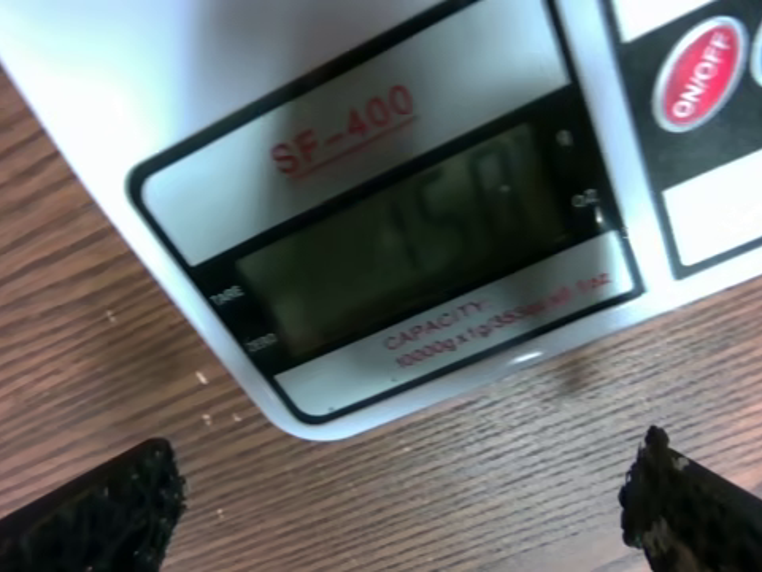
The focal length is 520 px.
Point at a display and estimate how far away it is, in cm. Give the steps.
Position in the image: (456, 224)
Edges: (272, 313), (547, 182)
Size in pixels = √((547 − 272)² + (313 − 182)²) = 305 px
Actual size ≈ 5.1 cm
Distance from the camera = focal length × actual size / size in pixels = 520 × 5.1 / 305 = 8.7 cm
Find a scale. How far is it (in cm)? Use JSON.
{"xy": [421, 188], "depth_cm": 8.0}
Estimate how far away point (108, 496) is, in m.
0.075
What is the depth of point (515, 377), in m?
0.113
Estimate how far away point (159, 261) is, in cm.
8.4
